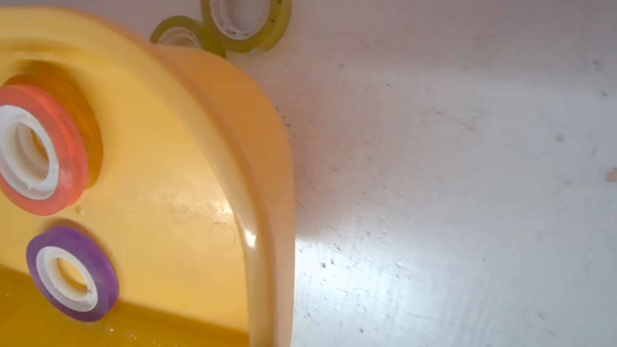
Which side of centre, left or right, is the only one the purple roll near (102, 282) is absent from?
right
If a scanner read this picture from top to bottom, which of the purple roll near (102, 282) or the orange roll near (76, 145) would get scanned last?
the purple roll
